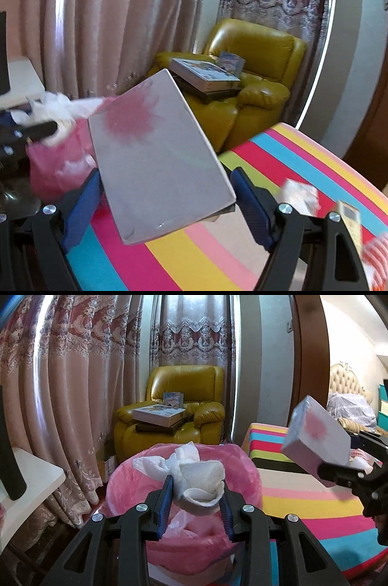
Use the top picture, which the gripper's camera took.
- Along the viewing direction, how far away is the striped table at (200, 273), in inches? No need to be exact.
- 6 in, roughly.
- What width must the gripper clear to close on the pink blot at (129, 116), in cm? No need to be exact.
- Looks like 4 cm.
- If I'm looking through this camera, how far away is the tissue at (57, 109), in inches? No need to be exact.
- 7 in, roughly.
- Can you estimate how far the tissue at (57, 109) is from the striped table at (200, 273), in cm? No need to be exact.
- 23 cm
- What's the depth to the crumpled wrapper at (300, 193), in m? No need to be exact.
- It's about 0.19 m away.
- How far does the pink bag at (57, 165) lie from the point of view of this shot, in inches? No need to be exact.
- About 7 in.
